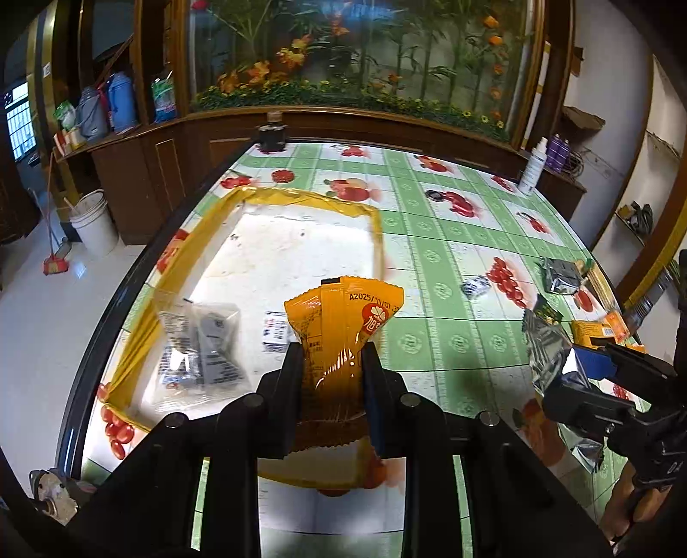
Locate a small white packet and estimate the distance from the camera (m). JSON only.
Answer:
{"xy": [275, 333], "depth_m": 0.211}

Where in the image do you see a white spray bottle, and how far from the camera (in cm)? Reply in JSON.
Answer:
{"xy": [533, 165], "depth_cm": 49.5}

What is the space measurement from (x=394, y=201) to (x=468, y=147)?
111.7 centimetres

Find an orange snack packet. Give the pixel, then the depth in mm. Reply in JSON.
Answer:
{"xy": [344, 318], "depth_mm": 110}

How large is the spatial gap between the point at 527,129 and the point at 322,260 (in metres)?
1.668

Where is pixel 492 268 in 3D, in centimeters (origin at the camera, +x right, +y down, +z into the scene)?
(22.2, -1.8, 31.5)

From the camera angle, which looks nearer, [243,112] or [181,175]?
[243,112]

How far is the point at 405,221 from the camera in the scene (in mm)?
370

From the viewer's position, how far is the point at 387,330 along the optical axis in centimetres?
24.1

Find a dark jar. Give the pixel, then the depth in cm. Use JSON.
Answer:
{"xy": [271, 135], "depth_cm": 51.2}

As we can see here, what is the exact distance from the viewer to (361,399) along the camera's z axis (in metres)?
0.098

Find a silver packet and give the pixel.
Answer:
[560, 277]

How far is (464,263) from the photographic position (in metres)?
0.317

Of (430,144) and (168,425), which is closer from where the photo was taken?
(168,425)

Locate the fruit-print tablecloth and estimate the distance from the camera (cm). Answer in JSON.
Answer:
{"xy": [430, 258], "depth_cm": 31.7}

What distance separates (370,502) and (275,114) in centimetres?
64.8

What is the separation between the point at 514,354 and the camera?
8.83 inches

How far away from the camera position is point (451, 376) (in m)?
0.209

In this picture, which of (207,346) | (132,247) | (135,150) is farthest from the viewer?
(132,247)

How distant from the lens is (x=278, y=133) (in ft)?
1.683

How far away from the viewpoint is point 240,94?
1.000 metres

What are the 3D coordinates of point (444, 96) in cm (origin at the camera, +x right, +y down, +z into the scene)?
(58.8, -95.6, 102.8)

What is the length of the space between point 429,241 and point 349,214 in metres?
0.116
